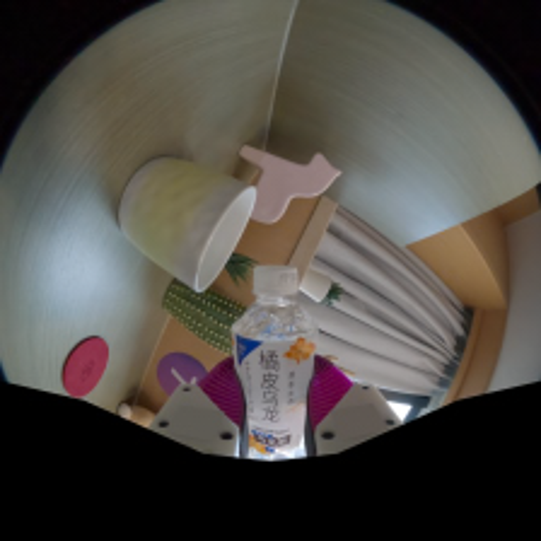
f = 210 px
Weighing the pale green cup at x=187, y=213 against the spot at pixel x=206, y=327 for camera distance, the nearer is the pale green cup at x=187, y=213.
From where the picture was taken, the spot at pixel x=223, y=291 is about 40.3 cm away.
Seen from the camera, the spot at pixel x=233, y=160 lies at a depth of 29.4 cm.
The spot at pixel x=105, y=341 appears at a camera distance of 16.5 cm.
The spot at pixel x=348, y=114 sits 23.3 cm from the camera.
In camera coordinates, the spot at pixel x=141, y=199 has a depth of 11.9 cm.
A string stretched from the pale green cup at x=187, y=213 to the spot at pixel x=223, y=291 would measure 29.8 cm.
